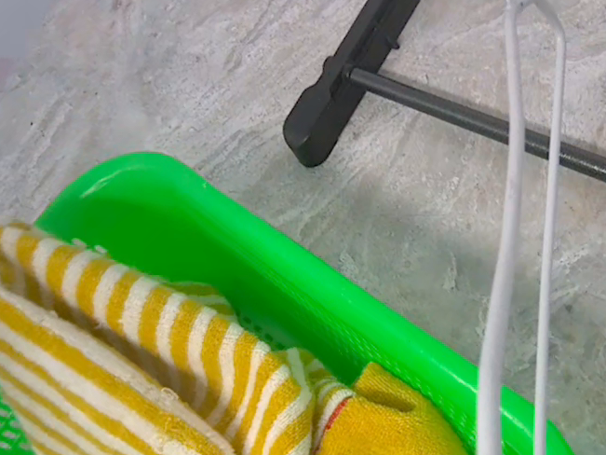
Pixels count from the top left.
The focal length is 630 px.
Which one's further back, the point at (x=208, y=336) or the point at (x=397, y=167)?
A) the point at (x=397, y=167)
B) the point at (x=208, y=336)
Answer:
A
Estimate how far from the lens the point at (x=80, y=447) is.
A) 7 inches
B) 14 inches
C) 10 inches
Answer:
B
How distant is the point at (x=336, y=23) from the point at (x=119, y=113)?
A) 27 inches
B) 12 inches
C) 8 inches
D) 18 inches
Answer:
C
